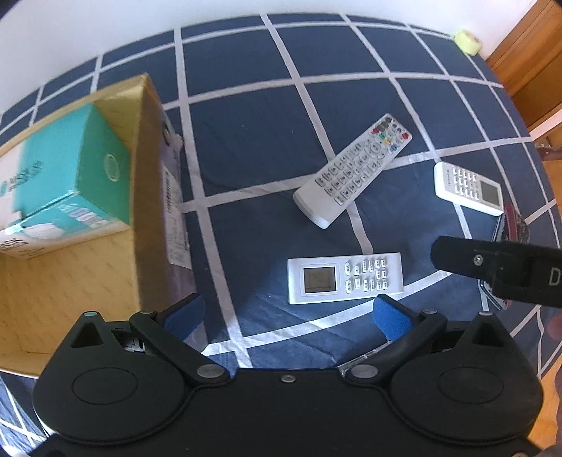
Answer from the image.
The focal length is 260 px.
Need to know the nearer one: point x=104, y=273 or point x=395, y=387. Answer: Point x=395, y=387.
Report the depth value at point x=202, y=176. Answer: Roughly 289 millimeters from the viewpoint.
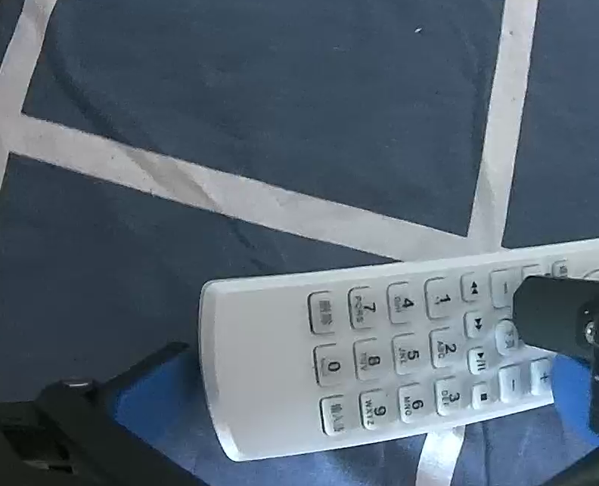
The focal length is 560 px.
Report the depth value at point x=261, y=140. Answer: Roughly 186 millimeters from the viewpoint.
